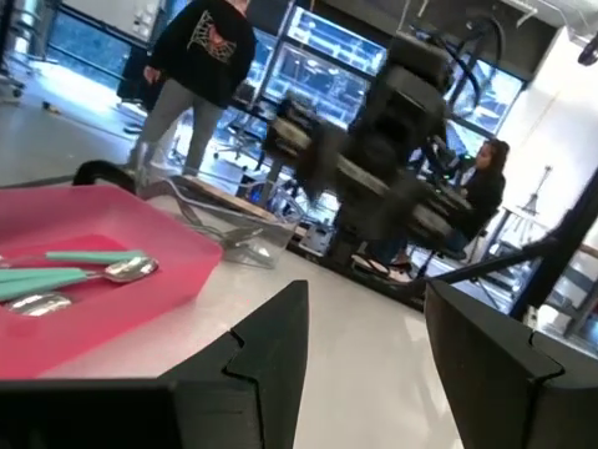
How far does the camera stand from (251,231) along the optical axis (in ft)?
2.147

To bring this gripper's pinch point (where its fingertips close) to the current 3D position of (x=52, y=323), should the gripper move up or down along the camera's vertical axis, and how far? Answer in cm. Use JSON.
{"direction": "down", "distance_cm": 5.3}

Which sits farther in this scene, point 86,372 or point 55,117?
point 55,117

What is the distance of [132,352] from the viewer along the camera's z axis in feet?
1.259

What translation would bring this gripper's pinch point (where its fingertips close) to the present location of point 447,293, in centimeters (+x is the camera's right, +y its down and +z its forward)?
(1.7, -0.4, -1.5)

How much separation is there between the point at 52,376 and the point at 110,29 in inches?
184.77

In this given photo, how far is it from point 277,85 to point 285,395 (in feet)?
15.173

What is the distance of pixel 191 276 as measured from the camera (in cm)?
46.0

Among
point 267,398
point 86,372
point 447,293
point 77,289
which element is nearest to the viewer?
point 267,398

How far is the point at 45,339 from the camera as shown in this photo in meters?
0.311

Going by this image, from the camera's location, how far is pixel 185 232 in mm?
516

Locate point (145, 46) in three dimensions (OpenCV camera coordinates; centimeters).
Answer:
(-153.0, -177.7, 416.1)

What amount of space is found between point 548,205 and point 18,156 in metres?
4.464

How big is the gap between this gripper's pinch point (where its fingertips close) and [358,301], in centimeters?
60.3

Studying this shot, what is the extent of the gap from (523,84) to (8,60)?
4.873 meters

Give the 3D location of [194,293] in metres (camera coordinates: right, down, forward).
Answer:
(-0.125, 0.084, 0.499)

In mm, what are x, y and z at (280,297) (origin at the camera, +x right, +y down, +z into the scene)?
(-4, 17, 94)

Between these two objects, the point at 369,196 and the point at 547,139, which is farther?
the point at 547,139

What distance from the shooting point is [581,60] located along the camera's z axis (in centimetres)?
376.9

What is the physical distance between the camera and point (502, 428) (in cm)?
6.5

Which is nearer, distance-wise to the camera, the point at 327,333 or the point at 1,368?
the point at 1,368

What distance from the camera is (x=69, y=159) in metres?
2.897

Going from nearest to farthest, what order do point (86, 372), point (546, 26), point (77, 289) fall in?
point (86, 372)
point (77, 289)
point (546, 26)

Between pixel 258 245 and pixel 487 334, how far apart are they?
1.953ft

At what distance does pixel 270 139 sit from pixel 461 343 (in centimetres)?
28.4

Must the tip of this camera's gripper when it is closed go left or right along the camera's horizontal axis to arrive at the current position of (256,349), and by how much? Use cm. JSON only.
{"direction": "left", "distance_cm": 2.6}

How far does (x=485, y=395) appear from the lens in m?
0.071
